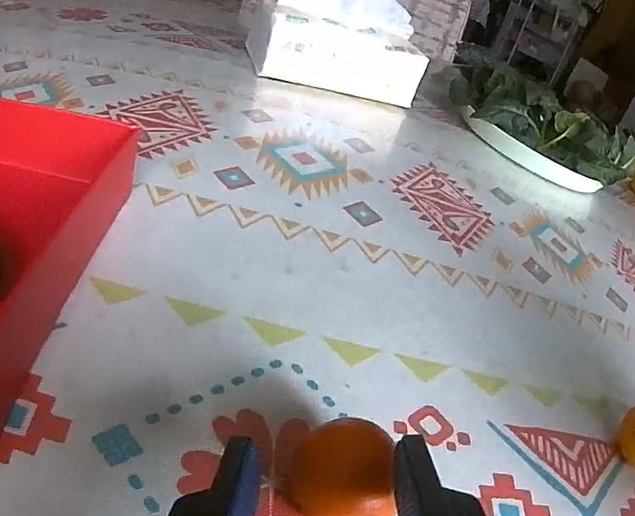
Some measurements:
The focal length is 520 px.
> I'd like the distance from the camera to the spot at (112, 137). No need to be exact. Answer in a sentence.
Seen from the camera, the spot at (112, 137) lies at a depth of 21 cm.
> Say which is more distant from the camera: the spot at (276, 372) or the patterned tablecloth near (332, 254). Answer in a sentence. It may not be in the frame, in which case answer "unknown".
Out of the spot at (276, 372) and the patterned tablecloth near (332, 254), the one further from the camera is the patterned tablecloth near (332, 254).
